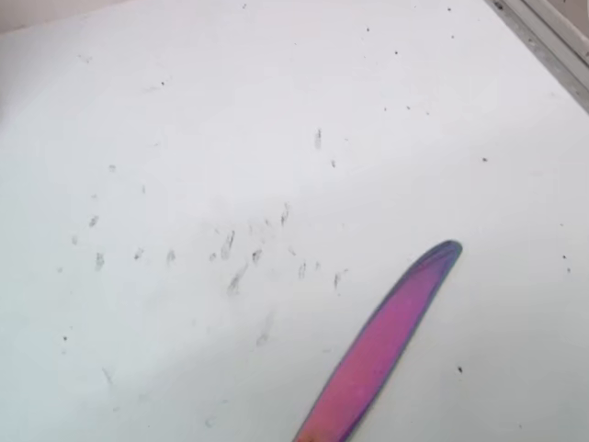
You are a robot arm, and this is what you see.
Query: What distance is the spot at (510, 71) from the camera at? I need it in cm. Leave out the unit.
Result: 34.4
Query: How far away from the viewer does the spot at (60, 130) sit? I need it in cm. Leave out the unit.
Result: 37.3
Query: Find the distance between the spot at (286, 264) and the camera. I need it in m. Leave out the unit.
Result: 0.288
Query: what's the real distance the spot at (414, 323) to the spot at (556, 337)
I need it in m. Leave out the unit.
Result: 0.057
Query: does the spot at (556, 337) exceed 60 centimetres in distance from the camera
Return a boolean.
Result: false
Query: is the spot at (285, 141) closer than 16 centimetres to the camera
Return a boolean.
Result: false
